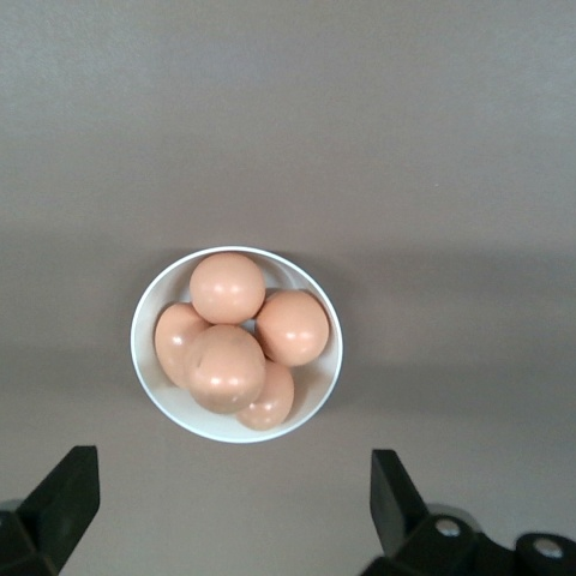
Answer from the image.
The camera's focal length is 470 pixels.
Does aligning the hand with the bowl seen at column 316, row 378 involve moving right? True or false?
true

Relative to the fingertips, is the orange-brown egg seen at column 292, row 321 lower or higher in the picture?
higher

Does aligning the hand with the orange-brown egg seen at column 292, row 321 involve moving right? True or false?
true

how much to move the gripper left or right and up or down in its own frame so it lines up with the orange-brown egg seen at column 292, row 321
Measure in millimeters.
right: 24 mm, then up: 33 mm

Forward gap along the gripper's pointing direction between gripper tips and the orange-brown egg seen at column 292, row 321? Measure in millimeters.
roughly 91 mm

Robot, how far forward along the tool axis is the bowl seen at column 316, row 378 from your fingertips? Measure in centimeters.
roughly 10.9 cm

